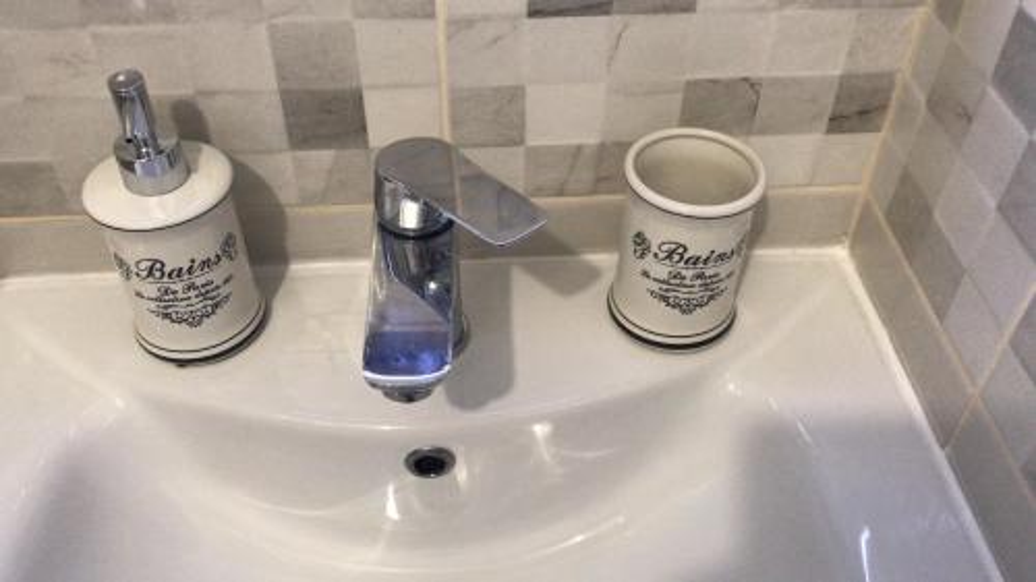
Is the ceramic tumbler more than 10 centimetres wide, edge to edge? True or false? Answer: false
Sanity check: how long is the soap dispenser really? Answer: 15.7 centimetres
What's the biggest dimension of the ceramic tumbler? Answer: 11.9 centimetres
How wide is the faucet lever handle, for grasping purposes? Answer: 4.3 centimetres
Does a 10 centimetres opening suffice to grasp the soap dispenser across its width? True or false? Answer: true
